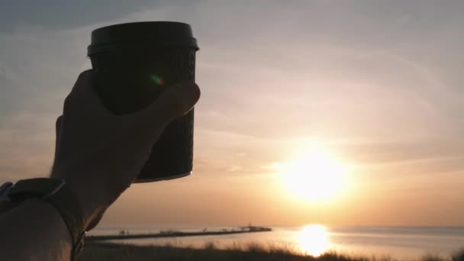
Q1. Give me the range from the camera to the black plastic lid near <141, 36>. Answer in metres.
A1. Approx. 0.587 m

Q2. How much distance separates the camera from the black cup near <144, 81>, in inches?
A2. Approx. 23.0 in

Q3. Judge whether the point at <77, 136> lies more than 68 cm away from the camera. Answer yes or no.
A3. No

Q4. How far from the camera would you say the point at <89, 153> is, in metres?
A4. Approx. 0.517 m

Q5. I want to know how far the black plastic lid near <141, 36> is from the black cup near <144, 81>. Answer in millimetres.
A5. Approx. 35 mm

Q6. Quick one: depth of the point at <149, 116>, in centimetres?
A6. Approx. 54.0 cm

